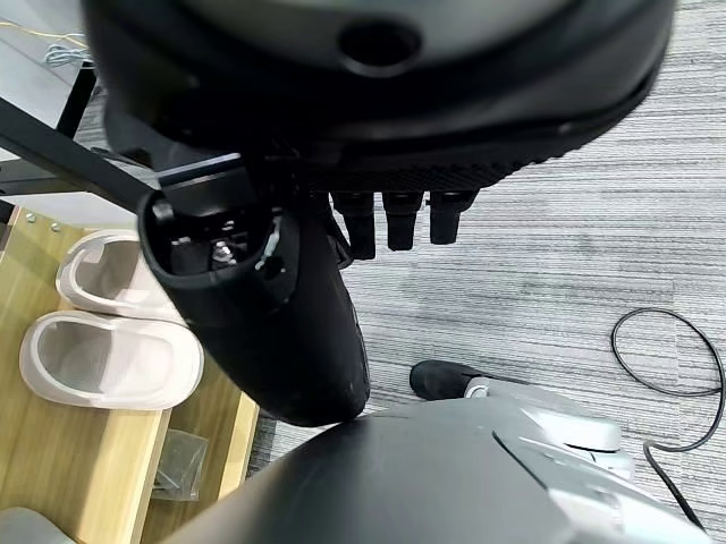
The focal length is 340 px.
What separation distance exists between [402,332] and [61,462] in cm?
47.0

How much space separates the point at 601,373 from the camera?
1.611ft

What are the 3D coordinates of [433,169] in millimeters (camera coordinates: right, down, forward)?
(14, -22, 65)

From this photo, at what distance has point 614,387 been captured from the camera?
48.3 cm

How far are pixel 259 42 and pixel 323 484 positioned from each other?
0.258 feet

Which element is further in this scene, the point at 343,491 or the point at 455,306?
the point at 455,306

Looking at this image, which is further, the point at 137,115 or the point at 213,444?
the point at 213,444

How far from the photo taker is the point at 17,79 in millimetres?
828

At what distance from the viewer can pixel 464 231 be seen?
1.955 ft

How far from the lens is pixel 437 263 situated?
0.60m

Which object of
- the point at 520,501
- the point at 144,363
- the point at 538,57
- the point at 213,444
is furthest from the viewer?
the point at 213,444

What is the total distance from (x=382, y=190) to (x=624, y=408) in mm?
570

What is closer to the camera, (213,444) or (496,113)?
(496,113)

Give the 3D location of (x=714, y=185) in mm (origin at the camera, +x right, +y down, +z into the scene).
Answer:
(530, -147, 506)

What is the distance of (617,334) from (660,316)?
0.204 ft

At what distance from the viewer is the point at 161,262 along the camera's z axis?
61mm

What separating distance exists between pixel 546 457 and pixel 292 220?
0.09 m

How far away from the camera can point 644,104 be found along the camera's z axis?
1.851 ft

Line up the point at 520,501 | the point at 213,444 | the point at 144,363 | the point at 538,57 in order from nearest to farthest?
the point at 538,57, the point at 520,501, the point at 144,363, the point at 213,444

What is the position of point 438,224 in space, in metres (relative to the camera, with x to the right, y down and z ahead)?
(0.030, -0.022, 0.131)

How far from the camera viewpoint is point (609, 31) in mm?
43

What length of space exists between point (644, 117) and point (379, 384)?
622 mm

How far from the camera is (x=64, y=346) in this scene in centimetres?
36.3
